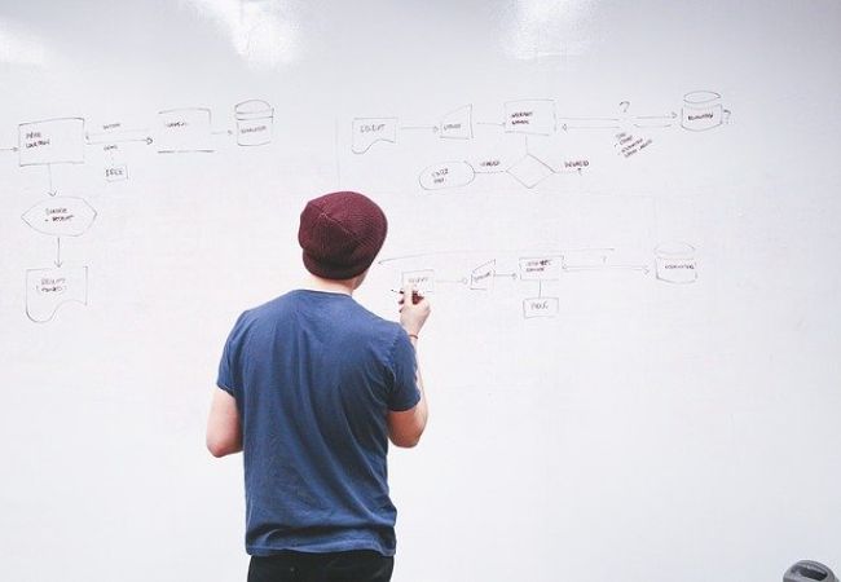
[request] For this image, determine the depth of the blue t-shirt located at (318, 422). Measure in centimetres.
[reply] Close to 236 centimeters.
[request] How far into the scene is the knit hat located at (340, 234), counting from the camera? Measure in centimetres.
[reply] Its depth is about 237 centimeters.
[request] Estimate, in the real 3D scene, the distance from the blue t-shirt located at (318, 422) to the knit hat located at (340, 234). Measure in centimetres.
[reply] Just about 48 centimeters.
[request] Estimate depth: the spot at (681, 96). Measure in centimetres.
[reply] It's roughly 337 centimeters from the lens.
[request] How far from the camera would you say the spot at (610, 422) is? Measure in centimetres.
[reply] It's 336 centimeters away.
[request] So how far away from us is the spot at (761, 245) in this picture? Measure in centimetres.
[reply] Approximately 336 centimeters.
[request] how far the spot at (681, 96) from the spot at (761, 245)
Measure in centimetres.
[reply] My estimate is 62 centimeters.
[request] Give me the depth of the spot at (40, 466). Measure in centimetres.
[reply] Estimated at 346 centimeters.
